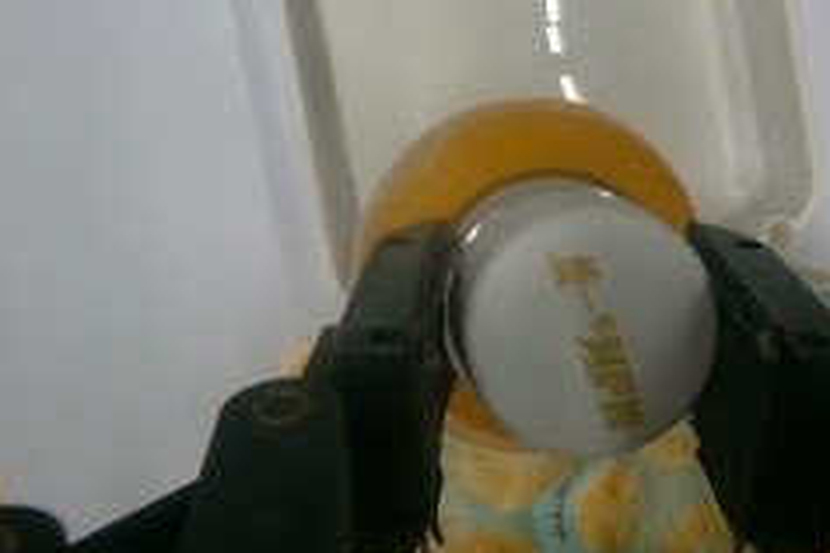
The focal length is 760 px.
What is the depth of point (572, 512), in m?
0.340
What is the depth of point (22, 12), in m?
0.289
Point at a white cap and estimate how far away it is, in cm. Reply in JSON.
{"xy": [586, 313], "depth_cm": 9.0}
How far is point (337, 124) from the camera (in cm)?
31.2
